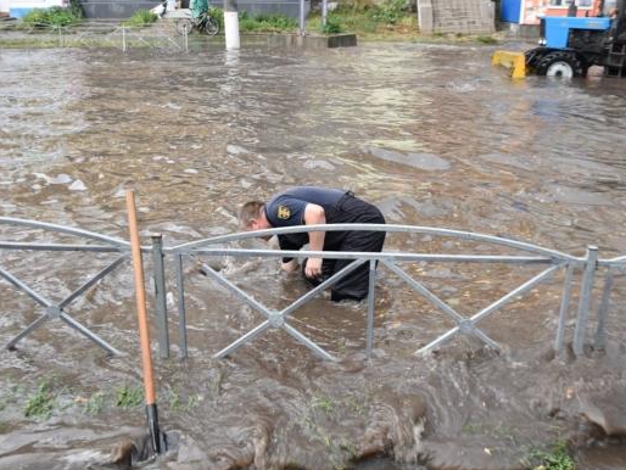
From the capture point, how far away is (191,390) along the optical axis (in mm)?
3894

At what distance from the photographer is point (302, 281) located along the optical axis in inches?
217

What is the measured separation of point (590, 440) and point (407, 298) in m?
1.86

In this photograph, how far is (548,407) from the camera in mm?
3794

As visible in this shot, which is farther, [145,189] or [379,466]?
[145,189]

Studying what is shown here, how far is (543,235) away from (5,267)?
15.6 ft

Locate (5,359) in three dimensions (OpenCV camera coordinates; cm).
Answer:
(-185, 75, 417)

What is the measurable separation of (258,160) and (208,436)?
596 centimetres

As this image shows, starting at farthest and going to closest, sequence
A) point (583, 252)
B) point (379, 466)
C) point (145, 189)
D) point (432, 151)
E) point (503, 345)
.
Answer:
point (432, 151) > point (145, 189) > point (583, 252) > point (503, 345) > point (379, 466)

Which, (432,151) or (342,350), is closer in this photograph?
(342,350)

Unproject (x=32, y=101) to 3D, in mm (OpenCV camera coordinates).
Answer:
(-5174, -2458, 12786)

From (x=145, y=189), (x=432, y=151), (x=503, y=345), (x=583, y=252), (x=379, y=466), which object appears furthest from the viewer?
(x=432, y=151)

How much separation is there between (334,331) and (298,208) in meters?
0.87

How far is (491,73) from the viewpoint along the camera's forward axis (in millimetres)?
17316

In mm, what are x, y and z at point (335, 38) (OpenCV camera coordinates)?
(734, -6429, 22838)

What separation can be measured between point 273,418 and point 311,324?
1.26 metres

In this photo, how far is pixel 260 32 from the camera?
24.6m

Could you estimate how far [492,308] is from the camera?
3.87 metres

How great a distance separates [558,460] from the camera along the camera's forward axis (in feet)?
11.2

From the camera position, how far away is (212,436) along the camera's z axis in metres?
3.51

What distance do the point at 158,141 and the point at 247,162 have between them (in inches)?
66.1

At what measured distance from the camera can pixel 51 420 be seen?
3.62 m

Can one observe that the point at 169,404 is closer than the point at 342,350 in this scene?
Yes
